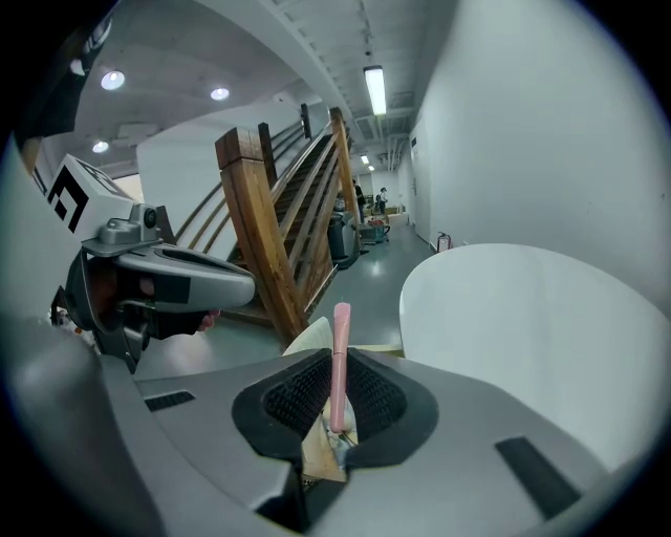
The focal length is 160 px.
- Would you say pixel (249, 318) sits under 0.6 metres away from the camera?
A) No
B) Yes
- A
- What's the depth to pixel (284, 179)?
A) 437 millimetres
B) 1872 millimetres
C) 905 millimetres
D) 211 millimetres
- C
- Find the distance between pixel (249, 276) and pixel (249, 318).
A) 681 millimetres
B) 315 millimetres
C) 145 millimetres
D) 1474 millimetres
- D
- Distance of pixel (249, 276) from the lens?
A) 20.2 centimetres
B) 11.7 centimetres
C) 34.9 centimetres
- B
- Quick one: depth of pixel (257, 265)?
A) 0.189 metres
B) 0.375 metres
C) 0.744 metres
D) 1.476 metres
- C
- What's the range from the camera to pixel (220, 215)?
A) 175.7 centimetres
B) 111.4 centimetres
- A
